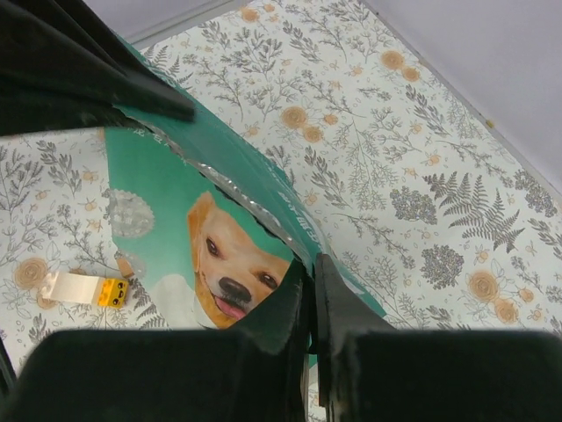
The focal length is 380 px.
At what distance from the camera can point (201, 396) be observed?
31 mm

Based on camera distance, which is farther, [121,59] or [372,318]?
[121,59]

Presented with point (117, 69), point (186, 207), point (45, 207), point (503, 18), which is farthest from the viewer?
point (45, 207)

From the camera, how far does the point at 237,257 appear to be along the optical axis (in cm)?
21.1

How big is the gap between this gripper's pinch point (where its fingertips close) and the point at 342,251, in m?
0.358

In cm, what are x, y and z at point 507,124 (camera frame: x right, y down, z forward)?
(35.3, -13.5, 55.9)

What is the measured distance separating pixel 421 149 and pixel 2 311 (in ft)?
1.933

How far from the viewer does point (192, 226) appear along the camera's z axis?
0.245 meters

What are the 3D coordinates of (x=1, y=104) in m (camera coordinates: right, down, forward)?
(-0.085, -0.033, 0.125)

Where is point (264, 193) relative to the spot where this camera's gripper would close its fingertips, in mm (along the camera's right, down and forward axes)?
(-20, -27, 5)

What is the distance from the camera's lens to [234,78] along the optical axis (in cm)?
61.1

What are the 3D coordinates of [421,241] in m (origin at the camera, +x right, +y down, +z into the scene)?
(0.192, 0.041, 0.500)

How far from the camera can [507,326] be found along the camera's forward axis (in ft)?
1.490

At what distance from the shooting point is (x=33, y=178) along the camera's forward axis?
0.552 meters

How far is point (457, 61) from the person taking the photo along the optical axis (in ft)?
1.911

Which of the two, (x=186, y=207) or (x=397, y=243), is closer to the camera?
(x=186, y=207)

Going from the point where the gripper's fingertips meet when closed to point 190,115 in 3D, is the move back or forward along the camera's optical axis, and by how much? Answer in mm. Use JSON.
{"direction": "forward", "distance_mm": 30}

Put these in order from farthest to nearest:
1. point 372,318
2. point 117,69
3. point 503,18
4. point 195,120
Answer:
point 503,18, point 195,120, point 117,69, point 372,318

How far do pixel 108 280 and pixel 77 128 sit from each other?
356mm

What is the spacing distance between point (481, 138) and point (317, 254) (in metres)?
0.533

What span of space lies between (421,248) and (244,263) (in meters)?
0.355

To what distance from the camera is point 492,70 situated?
20.93 inches

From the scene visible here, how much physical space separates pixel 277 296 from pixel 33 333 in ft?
1.599

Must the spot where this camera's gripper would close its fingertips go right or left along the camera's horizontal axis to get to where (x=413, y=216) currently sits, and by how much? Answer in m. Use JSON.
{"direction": "right", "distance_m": 0.171}

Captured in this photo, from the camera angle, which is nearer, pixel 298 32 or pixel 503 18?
pixel 503 18

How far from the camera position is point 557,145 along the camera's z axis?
1.652 feet

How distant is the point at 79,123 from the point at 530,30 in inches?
20.90
